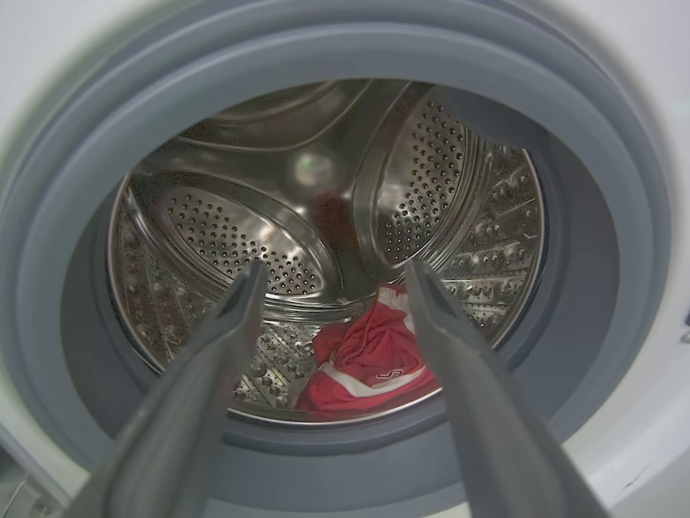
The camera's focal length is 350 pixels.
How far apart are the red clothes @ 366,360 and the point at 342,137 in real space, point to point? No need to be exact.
12 inches.
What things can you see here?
I can see a washing machine with a metal drum and grey door seal, a red and white piece of fabric, and two dark gripper fingers.
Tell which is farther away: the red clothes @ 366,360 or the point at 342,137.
The point at 342,137.
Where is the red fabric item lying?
At the bottom of the metal drum
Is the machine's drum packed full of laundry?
No, it's mostly empty
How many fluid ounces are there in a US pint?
There are 16 US fluid ounces in a US pint.
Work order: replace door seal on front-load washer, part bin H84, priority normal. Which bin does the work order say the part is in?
Bin H84
